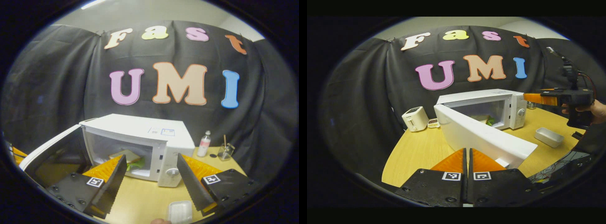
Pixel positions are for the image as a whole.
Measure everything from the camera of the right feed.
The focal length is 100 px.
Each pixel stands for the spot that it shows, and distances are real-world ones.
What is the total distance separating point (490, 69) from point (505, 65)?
16.0 cm

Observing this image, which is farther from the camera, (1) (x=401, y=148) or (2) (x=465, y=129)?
(1) (x=401, y=148)

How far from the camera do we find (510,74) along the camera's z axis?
0.728 meters

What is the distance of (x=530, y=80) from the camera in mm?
727

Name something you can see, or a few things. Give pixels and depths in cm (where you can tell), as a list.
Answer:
- white microwave (514, 107): 39.1 cm
- empty white tray (549, 136)
- small dish (433, 123): 73.6 cm
- white toaster (415, 118): 62.7 cm

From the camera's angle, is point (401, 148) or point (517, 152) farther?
point (401, 148)

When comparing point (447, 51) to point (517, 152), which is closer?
point (517, 152)

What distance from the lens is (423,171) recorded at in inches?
2.92

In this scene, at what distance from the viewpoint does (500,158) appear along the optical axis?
118 millimetres

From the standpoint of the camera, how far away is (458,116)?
0.736 feet

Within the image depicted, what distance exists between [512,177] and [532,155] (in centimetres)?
35.1

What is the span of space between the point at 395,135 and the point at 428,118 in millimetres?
395

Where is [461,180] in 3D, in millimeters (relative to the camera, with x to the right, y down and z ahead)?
(3, 64, 64)

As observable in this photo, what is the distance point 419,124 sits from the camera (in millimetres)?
656

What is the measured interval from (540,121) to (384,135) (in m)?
1.204

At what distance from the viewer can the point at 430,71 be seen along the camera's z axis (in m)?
0.682

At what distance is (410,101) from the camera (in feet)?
2.496

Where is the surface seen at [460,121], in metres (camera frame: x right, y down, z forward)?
(0.008, 0.022, 0.199)
